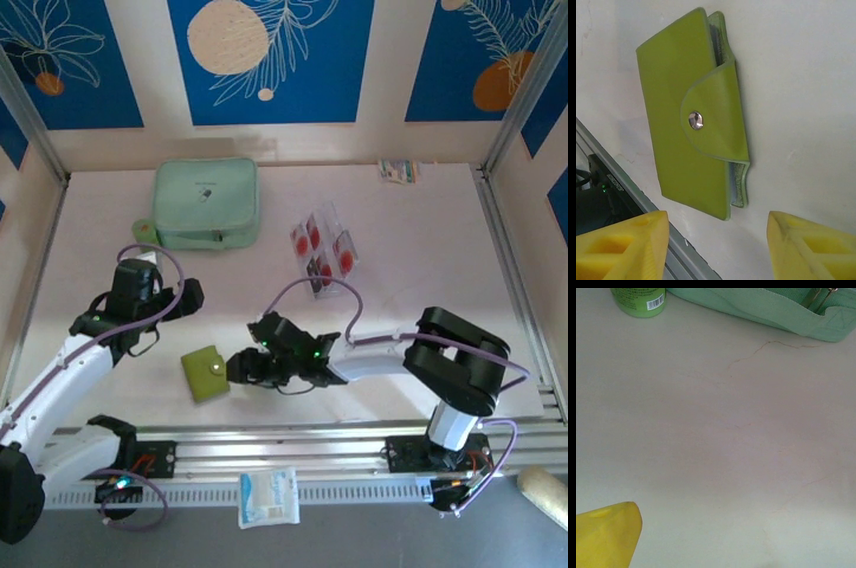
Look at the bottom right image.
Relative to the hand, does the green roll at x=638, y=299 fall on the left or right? left
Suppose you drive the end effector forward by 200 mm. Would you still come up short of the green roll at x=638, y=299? no
